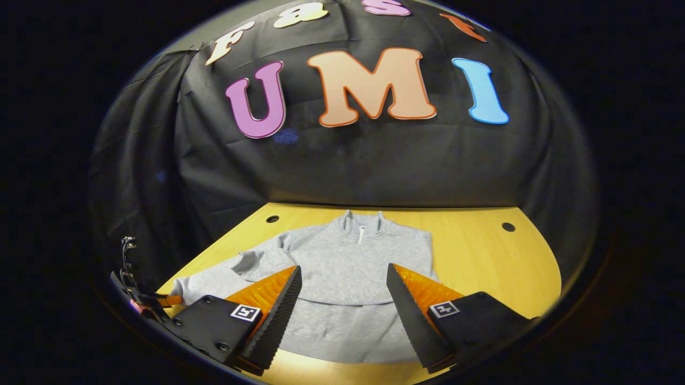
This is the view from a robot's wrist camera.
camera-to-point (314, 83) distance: 44.1 centimetres
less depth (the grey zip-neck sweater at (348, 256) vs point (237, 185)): the grey zip-neck sweater at (348, 256)
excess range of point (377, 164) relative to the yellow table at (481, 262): 25.0 centimetres
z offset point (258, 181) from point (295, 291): 50.6 centimetres
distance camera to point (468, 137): 41.5 centimetres
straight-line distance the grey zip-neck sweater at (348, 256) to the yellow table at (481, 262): 33.1 centimetres
